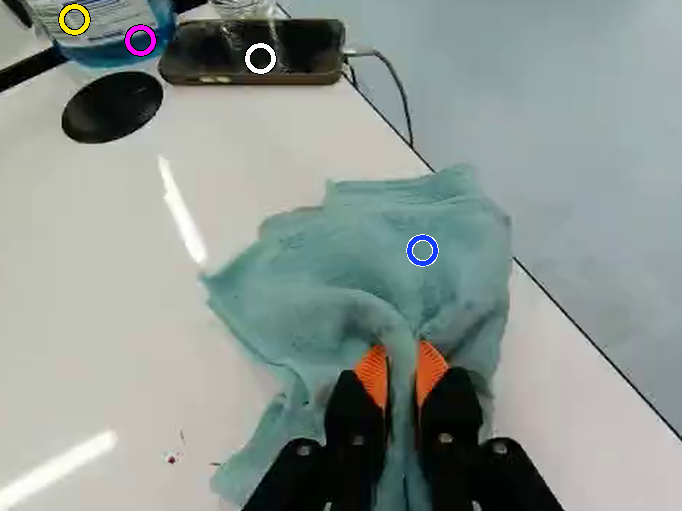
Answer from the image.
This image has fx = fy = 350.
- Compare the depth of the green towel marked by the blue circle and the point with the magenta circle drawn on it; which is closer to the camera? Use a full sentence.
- Of the green towel marked by the blue circle and the point with the magenta circle drawn on it, the lower depth value goes to the green towel marked by the blue circle.
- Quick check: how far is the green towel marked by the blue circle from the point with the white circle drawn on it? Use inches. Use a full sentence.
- The distance separating the green towel marked by the blue circle and the point with the white circle drawn on it is roughly 10.8 inches.
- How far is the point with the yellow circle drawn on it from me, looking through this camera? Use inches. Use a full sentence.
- Along the camera's viewing axis, the point with the yellow circle drawn on it is 13.9 inches out.
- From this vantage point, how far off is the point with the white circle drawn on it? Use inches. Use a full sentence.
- The estimated depth of the point with the white circle drawn on it from the camera is 14.0 inches.
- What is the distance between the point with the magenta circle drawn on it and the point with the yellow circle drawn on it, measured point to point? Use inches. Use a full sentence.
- The point with the magenta circle drawn on it and the point with the yellow circle drawn on it sit about 1.9 inches from each other.
